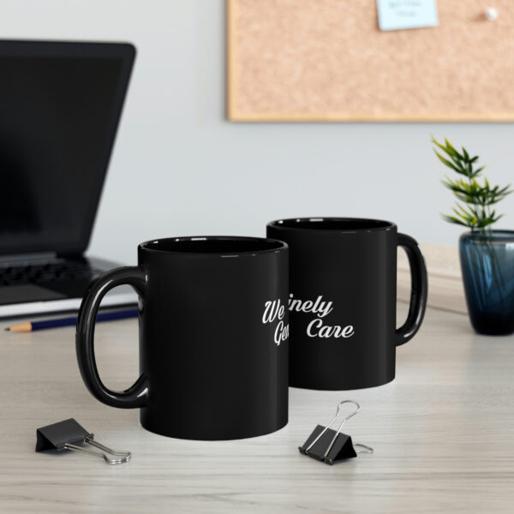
Give your best guess for how wide the mug handle at (87,338) is. Answer in millimeters. Digits only.
=> 40
Between the black binder clip at (74,441) and the black ceramic mug at (201,337), what's the distance? Answer in millimeters. Digits only.
=> 86
What's the camera's distance to the black binder clip at (74,441)? Answer in millimeters. Digits only.
=> 645
From the camera, how far is the silver binder clip handle at (104,456)? Answer in millimeters. Digits only.
=> 632
If I drew a straight line from the mug handle at (87,338) to the silver binder clip handle at (104,456), how long would it be? Answer in millimeters. Digits only.
=> 60
